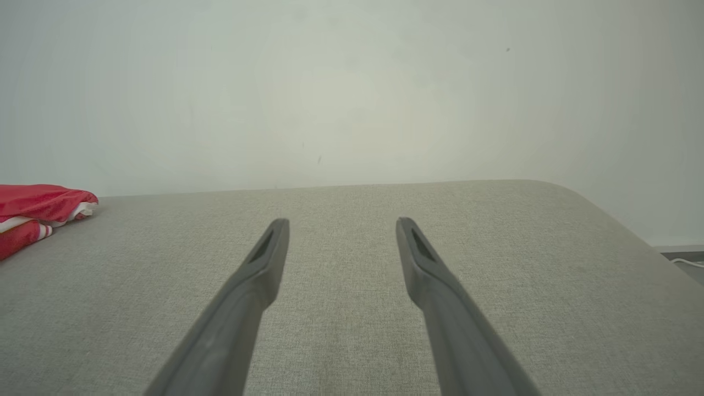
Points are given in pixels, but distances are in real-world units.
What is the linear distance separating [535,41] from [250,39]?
525mm

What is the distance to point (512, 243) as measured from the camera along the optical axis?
0.302 m

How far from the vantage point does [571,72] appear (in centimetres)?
49.5

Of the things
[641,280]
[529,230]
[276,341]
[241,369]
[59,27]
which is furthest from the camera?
[59,27]

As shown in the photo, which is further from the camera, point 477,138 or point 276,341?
point 477,138

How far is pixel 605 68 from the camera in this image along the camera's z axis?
486mm

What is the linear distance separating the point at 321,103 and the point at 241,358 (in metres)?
0.539

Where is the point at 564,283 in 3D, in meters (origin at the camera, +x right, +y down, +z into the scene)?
(0.203, 0.083, 0.249)

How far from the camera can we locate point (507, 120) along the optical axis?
0.543 m

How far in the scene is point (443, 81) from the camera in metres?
0.519

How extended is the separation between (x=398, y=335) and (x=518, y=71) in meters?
0.531

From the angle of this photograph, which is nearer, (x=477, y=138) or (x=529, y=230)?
(x=529, y=230)

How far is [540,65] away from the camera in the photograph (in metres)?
0.494

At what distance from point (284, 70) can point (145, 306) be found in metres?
0.451

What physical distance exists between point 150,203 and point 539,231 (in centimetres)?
58.4

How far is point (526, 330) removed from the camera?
21.1 cm

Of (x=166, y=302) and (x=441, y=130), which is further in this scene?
(x=441, y=130)

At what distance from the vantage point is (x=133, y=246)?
1.096ft

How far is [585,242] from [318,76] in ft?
1.621

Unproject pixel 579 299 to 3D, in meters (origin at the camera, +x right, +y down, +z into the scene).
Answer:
(0.205, 0.093, 0.233)

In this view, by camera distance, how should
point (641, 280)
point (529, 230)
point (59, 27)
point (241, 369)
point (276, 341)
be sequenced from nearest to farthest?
point (241, 369)
point (276, 341)
point (641, 280)
point (529, 230)
point (59, 27)

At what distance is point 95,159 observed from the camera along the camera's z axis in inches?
25.33

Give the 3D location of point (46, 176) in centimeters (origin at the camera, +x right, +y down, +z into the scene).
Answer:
(-80.4, -5.2, 67.6)
